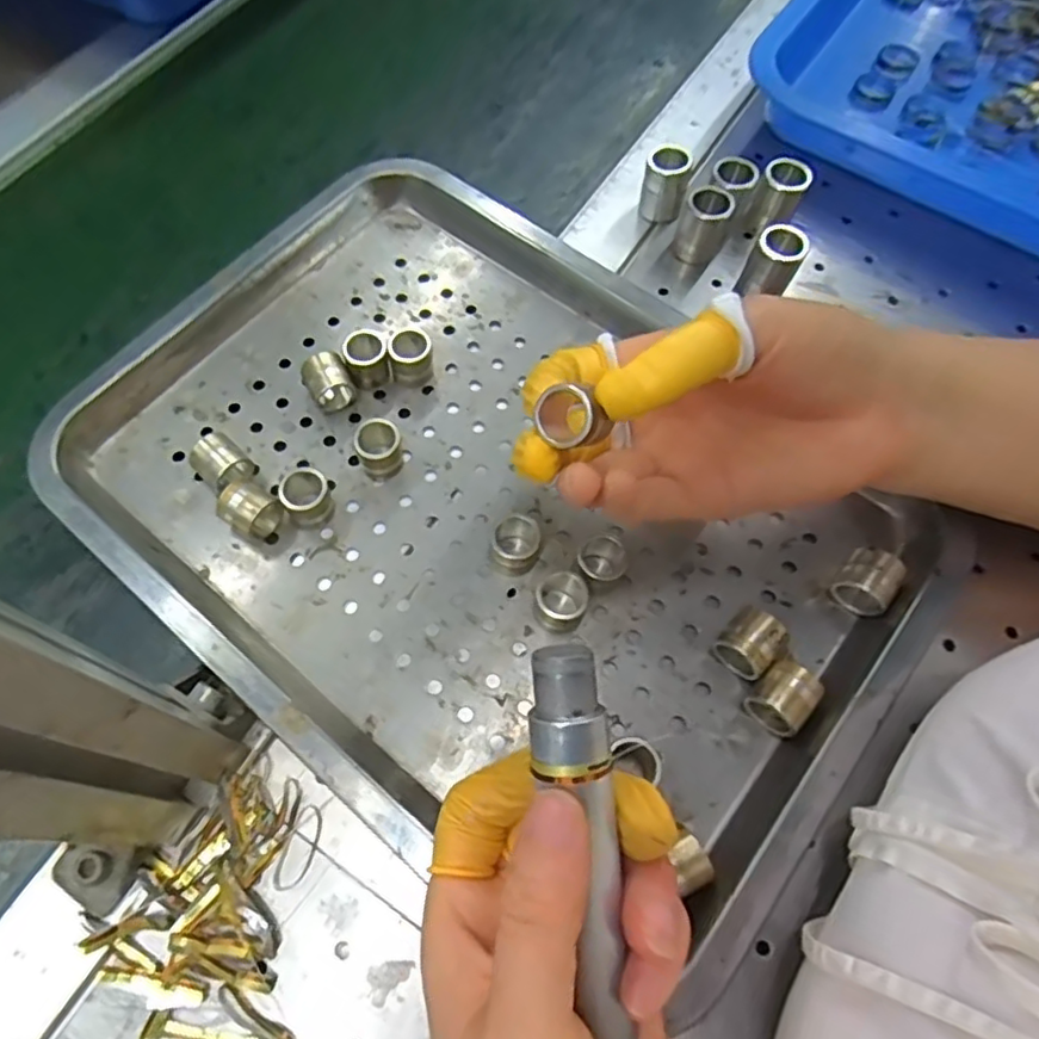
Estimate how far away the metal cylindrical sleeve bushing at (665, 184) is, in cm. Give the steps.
Opposite edges: (672, 144), (657, 223)
Physical size ~ 4.3 cm
Size in the image = sqrt((672 - 657)**2 + (223 - 144)**2) = 80 px
Focal length ~ 720 px
Depth = focal length * physical size / size in the image = 720 * 4.3 / 80 = 38.7 cm
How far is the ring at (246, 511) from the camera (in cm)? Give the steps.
Opposite edges: (219, 491), (279, 533)
Physical size ~ 3.1 cm
Size in the image = sqrt((279 - 219)**2 + (533 - 491)**2) = 73 px
Depth = focal length * physical size / size in the image = 720 * 3.1 / 73 = 30.6 cm
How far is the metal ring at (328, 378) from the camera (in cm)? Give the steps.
Opposite edges: (314, 353), (341, 411)
Physical size ~ 2.9 cm
Size in the image = sqrt((341 - 314)**2 + (411 - 353)**2) = 64 px
Depth = focal length * physical size / size in the image = 720 * 2.9 / 64 = 32.6 cm
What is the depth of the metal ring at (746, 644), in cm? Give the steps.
Opposite edges: (775, 617), (728, 669)
Physical size ~ 2.7 cm
Size in the image = sqrt((775 - 728)**2 + (669 - 617)**2) = 70 px
Depth = focal length * physical size / size in the image = 720 * 2.7 / 70 = 27.8 cm
